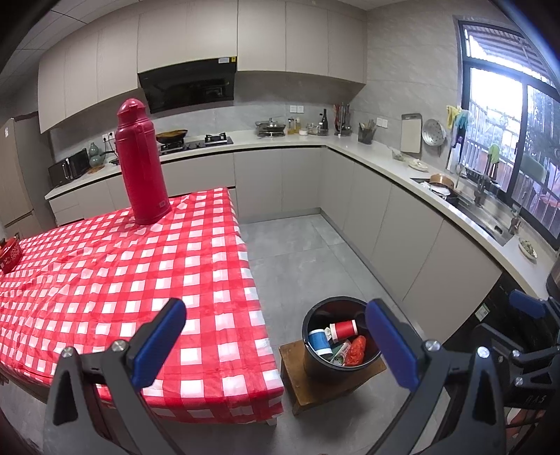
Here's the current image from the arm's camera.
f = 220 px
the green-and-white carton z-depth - Not in this picture
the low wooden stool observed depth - 58.3 cm
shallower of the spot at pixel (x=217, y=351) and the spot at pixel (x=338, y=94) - The spot at pixel (x=217, y=351)
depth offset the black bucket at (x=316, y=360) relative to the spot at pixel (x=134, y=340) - 39.1 cm
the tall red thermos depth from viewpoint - 48.0 cm
